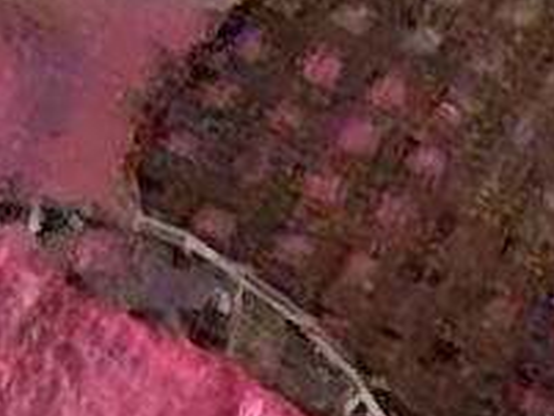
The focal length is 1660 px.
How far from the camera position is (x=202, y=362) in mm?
495

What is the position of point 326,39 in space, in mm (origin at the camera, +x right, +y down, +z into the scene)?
(27, -89, 889)

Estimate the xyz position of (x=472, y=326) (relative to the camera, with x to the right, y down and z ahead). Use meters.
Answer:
(0.087, 0.053, 0.733)

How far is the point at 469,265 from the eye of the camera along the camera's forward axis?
2.514ft

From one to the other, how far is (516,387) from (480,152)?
0.16m

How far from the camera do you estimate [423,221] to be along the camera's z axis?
0.79 metres

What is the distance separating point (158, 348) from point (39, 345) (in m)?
0.04

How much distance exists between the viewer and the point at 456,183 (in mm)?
808

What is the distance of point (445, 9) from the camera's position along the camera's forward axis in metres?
0.89

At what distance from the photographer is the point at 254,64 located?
2.909 ft

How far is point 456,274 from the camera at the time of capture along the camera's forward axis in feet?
2.50

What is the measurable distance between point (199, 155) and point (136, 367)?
1.180 ft

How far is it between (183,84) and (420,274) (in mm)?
199

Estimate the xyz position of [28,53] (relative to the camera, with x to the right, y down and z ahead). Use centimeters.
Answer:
(-13.4, -8.3, 91.5)

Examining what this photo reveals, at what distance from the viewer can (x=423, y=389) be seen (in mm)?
703

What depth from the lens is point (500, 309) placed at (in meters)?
0.74

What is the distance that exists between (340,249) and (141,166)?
13.4cm

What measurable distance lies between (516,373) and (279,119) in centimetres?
21.7
